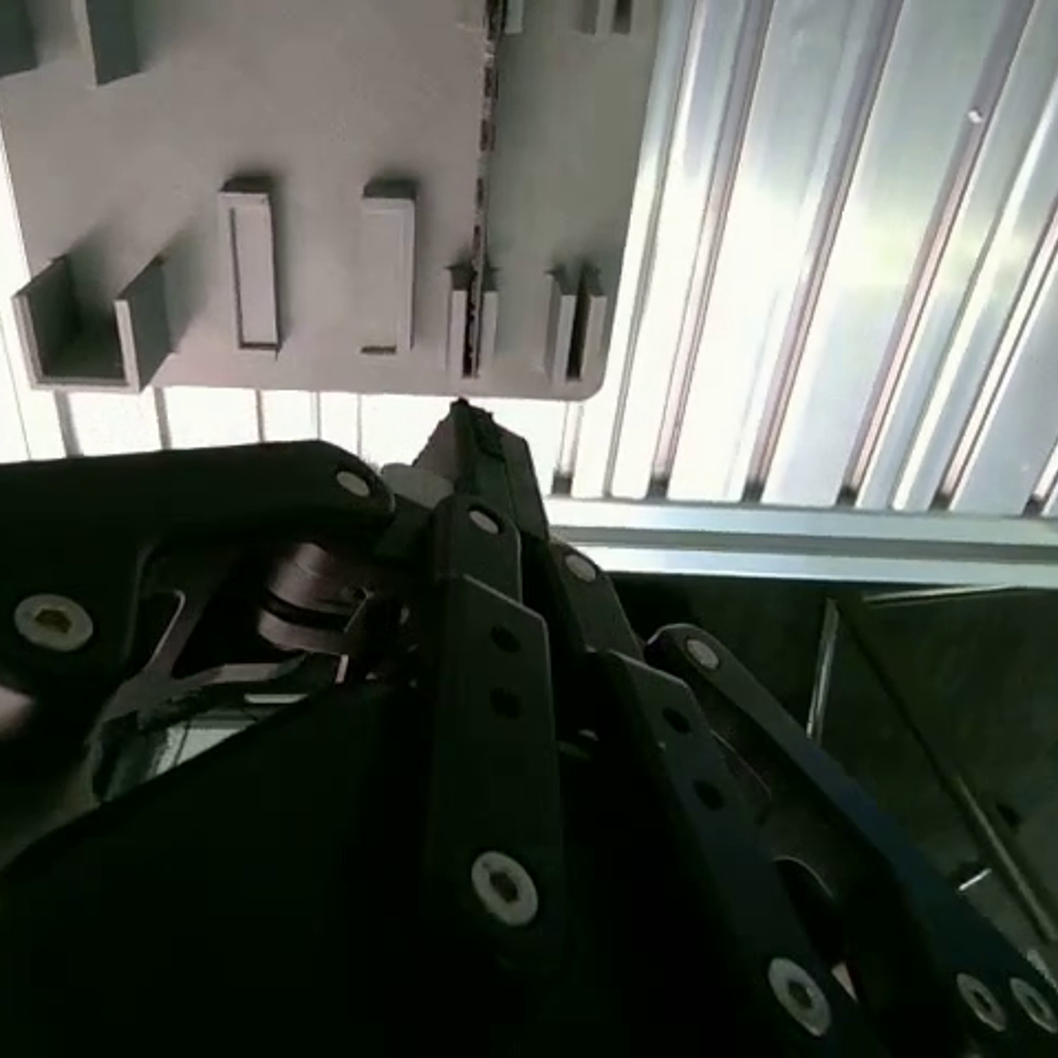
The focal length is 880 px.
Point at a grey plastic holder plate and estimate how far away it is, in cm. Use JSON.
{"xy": [245, 210], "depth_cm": 28.6}
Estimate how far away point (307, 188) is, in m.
0.290
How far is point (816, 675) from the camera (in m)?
1.383
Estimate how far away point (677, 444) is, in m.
0.348
